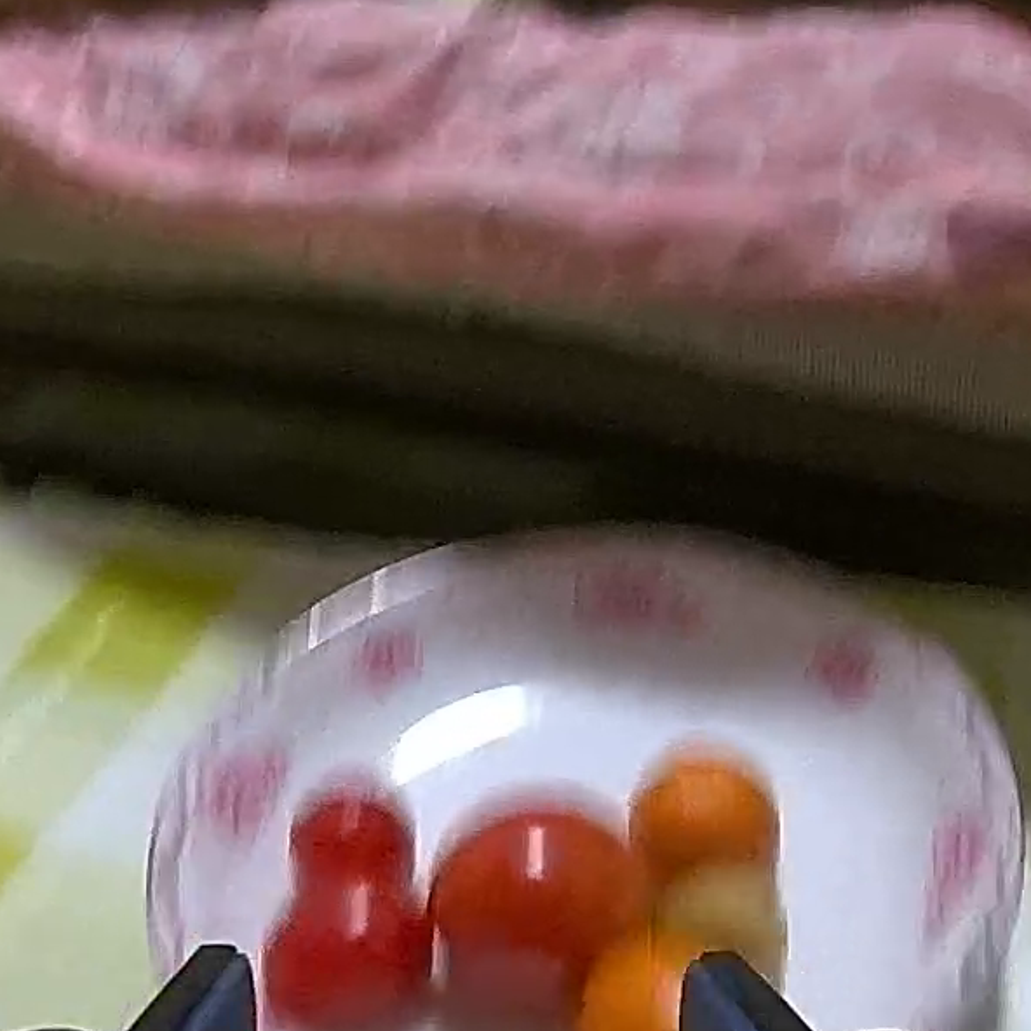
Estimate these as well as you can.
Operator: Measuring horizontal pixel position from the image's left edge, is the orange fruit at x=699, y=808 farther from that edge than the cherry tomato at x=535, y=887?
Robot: yes
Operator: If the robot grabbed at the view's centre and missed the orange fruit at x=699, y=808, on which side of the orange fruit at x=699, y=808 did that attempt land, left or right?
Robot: left
